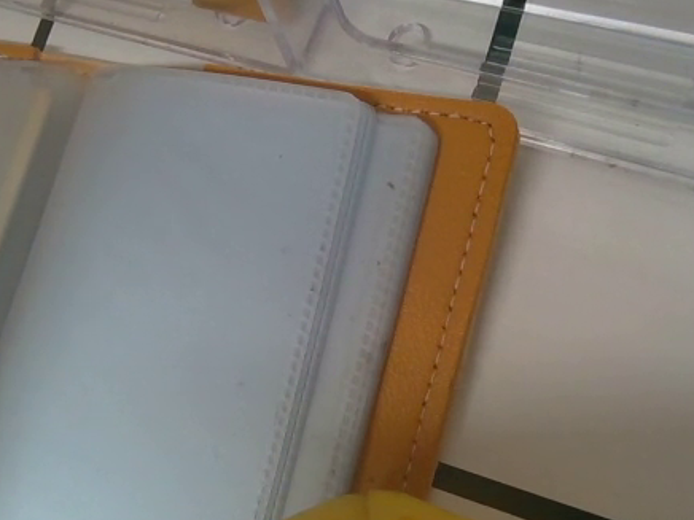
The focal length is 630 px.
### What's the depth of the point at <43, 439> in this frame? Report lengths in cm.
10.3 cm.

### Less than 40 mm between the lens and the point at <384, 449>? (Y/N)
N.

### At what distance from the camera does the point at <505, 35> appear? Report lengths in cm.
10.8 cm.

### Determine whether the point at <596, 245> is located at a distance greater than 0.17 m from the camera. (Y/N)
N.

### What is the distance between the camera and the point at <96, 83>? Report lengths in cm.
12.0 cm.

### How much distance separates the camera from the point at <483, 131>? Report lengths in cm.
9.8 cm.

